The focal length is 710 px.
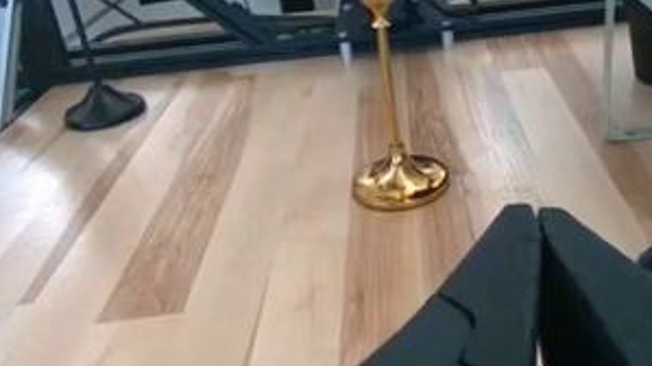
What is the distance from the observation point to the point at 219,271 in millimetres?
441

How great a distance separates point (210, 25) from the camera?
845 millimetres

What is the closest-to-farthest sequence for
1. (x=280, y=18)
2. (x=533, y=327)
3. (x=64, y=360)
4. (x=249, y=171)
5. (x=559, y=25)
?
(x=533, y=327)
(x=64, y=360)
(x=249, y=171)
(x=559, y=25)
(x=280, y=18)

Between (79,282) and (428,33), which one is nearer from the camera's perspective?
(79,282)

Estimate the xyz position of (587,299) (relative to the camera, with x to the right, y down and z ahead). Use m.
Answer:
(0.027, 0.012, 0.072)

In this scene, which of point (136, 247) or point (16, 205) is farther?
point (16, 205)

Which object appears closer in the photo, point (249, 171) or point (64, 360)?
point (64, 360)

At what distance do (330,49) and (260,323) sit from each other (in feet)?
1.381

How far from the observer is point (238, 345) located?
382 millimetres

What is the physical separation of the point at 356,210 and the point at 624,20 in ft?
1.363

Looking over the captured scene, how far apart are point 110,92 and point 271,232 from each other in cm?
30.2

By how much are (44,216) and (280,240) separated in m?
0.182

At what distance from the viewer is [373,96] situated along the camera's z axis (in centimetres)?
63.4

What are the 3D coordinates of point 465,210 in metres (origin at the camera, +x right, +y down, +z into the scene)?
(0.090, 0.018, 0.451)

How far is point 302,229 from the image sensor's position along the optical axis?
18.31 inches

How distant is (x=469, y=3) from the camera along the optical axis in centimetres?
75.7

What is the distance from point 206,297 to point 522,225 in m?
0.345

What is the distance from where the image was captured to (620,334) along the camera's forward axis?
0.064 metres

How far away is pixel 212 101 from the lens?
68.7 centimetres

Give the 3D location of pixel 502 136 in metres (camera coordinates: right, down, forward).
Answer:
(0.135, -0.035, 0.529)

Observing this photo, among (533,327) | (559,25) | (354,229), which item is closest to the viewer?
(533,327)

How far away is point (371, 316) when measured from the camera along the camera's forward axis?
1.243 feet

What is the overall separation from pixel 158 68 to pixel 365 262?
44.1 centimetres
